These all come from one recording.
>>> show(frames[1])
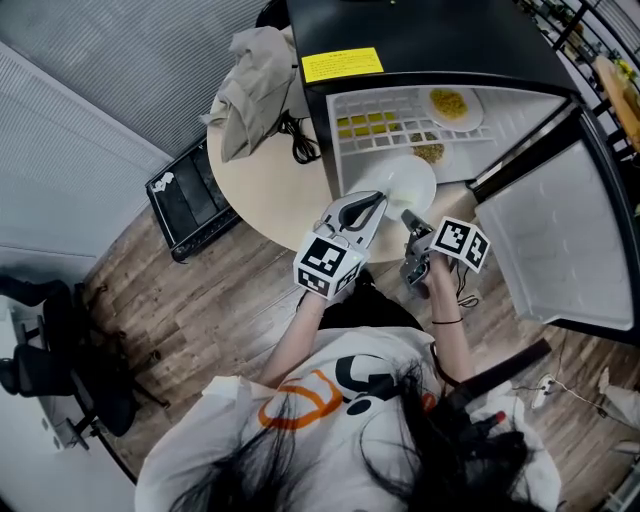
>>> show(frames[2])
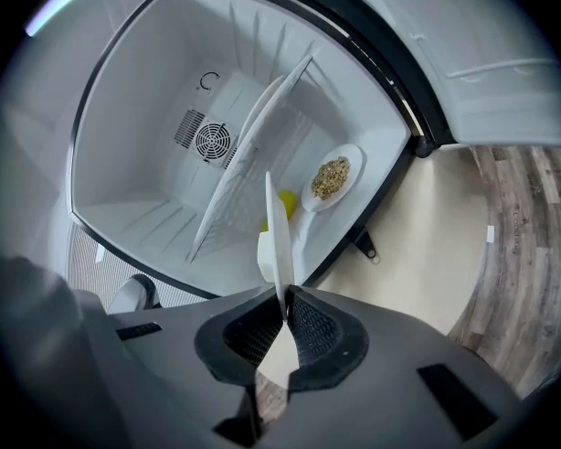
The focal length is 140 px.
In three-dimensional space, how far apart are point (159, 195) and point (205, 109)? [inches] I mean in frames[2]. roughly 9.2 inches
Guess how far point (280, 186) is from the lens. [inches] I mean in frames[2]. roughly 13.7 inches
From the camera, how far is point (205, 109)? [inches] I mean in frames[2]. roughly 9.3 inches
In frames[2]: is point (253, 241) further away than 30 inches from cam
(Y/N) N
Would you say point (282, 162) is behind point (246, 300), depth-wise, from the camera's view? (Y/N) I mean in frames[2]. Y
